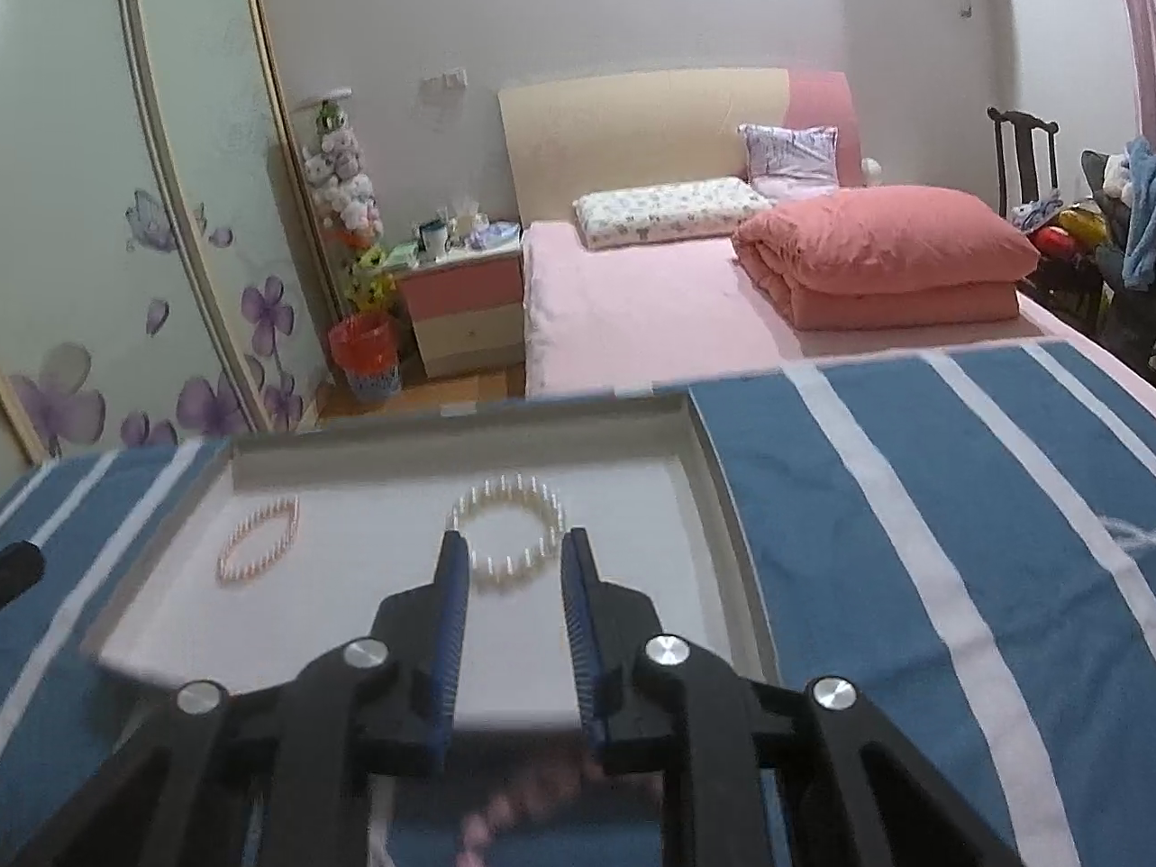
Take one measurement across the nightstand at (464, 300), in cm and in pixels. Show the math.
Real size ≈ 46.0 cm
Opposite edges: (455, 250), (477, 370)
Size in pixels = √((477 - 455)² + (370 - 250)²) = 122 px
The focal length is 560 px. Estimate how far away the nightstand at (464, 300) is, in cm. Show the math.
Distance = focal length × real size / size in pixels = 560 × 46.0 / 122 = 211.1 cm
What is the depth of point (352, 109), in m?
1.915
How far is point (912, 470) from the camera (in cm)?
26.2
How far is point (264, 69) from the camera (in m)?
1.747
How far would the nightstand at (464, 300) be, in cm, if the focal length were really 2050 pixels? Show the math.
Distance = focal length × real size / size in pixels = 2050 × 46.0 / 122 = 773.0 cm
